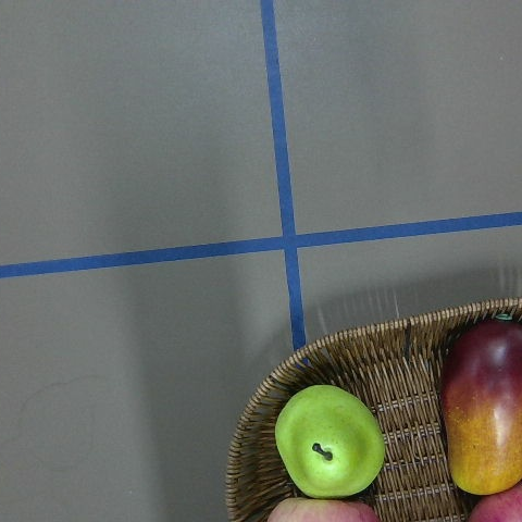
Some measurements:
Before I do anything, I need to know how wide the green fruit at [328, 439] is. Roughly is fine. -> 7 cm
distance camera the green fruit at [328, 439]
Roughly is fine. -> 31 cm
